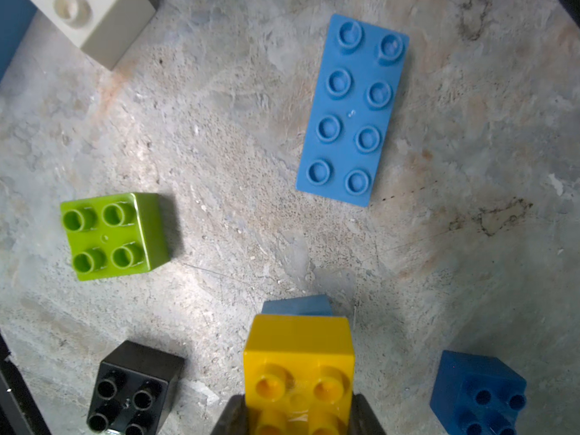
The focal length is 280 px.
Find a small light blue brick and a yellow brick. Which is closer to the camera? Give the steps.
Small light blue brick: at (365, 51), depth ≈ 10.6 cm
Yellow brick: at (298, 351), depth ≈ 8.0 cm
Depths: 8.0 < 10.6
Answer: yellow brick
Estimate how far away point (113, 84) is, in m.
0.122
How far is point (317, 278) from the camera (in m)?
0.141
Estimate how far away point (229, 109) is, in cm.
12.5
